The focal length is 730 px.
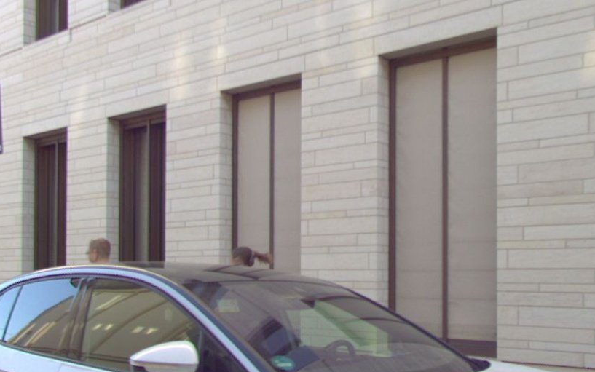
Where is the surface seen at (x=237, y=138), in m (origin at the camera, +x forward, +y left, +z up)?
(9.23, 0.74, 0.57)

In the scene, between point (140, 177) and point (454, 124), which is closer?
point (454, 124)

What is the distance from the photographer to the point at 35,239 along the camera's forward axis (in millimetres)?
12322

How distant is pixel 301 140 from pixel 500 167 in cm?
254

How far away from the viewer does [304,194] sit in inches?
335

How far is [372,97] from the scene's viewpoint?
7656 mm

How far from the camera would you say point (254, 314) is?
297cm

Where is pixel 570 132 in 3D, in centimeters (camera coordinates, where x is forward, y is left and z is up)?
(624, -235, 45)

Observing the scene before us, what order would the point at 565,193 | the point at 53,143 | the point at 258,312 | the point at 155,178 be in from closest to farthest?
the point at 258,312
the point at 565,193
the point at 155,178
the point at 53,143

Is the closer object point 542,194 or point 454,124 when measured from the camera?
point 542,194

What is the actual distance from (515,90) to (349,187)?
6.55 ft

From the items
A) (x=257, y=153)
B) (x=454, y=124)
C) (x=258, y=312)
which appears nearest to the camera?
(x=258, y=312)

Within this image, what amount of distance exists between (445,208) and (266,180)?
2.55m

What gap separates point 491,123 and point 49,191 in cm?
817

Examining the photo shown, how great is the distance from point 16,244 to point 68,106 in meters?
2.56

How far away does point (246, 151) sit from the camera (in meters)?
9.16

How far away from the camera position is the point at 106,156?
35.2ft

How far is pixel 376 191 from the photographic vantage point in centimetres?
754

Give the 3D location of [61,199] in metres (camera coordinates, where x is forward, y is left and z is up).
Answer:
(11.97, 3.81, -0.24)

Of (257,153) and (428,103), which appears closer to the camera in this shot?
(428,103)

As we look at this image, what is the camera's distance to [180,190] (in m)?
9.56

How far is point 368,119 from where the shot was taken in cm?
765

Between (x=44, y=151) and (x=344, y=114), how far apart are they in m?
6.64
